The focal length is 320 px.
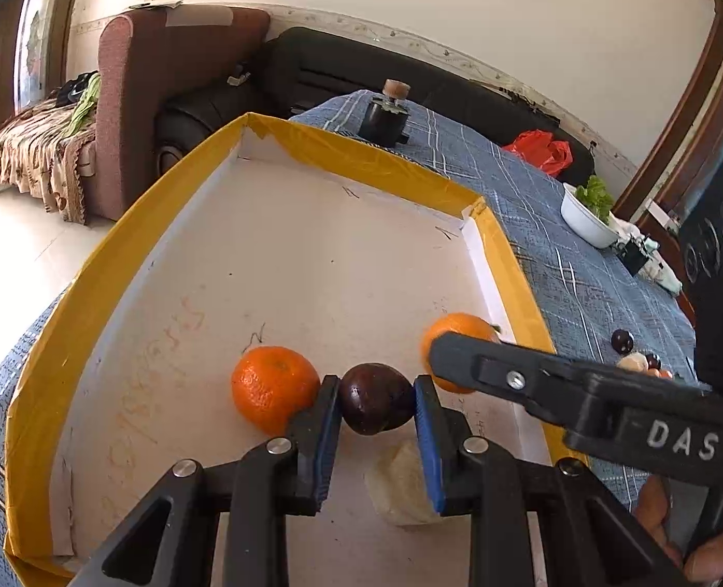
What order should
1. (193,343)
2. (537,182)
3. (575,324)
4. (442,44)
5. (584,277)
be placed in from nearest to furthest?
(193,343), (575,324), (584,277), (537,182), (442,44)

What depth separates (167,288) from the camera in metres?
0.144

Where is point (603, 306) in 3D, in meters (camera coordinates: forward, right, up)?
(0.306, 0.292, -0.015)

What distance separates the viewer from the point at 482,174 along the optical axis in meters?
0.466

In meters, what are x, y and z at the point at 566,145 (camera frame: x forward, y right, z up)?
(0.887, 0.729, 0.543)

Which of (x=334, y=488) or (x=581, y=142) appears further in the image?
(x=581, y=142)

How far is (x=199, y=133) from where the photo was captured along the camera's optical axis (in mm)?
952

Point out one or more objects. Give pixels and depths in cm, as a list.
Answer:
- cork knob (396,88): 36.8 cm
- red bag (540,153): 98.4 cm
- dark purple round fruit (377,409): 10.4 cm
- loose orange (274,387): 10.3 cm

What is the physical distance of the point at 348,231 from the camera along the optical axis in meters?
0.229

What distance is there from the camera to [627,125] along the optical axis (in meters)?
1.206

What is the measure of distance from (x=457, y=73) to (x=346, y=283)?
1697 mm

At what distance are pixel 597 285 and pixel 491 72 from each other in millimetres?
1547

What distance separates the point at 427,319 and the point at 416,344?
0.078ft

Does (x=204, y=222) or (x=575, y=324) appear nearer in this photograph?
(x=204, y=222)

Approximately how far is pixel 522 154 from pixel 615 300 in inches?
36.35

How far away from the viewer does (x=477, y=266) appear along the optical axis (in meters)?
0.258

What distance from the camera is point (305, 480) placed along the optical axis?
2.75 inches

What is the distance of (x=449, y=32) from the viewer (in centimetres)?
119.1
